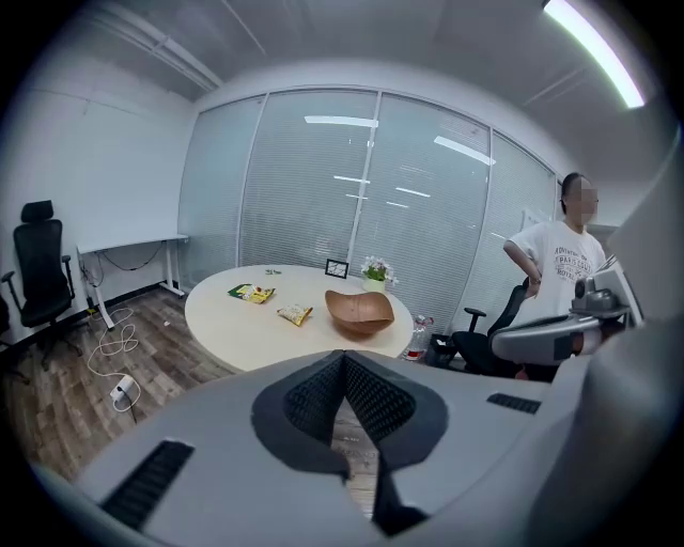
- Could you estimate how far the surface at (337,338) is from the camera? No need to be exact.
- Roughly 45 cm from the viewpoint.
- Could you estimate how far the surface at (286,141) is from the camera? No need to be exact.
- It's 117 cm away.
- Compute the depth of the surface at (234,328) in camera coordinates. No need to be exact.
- 39 cm or so.
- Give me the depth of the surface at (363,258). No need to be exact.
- 131 cm.
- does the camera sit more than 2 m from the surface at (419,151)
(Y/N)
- N.
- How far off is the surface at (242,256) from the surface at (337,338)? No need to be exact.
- Just about 145 cm.
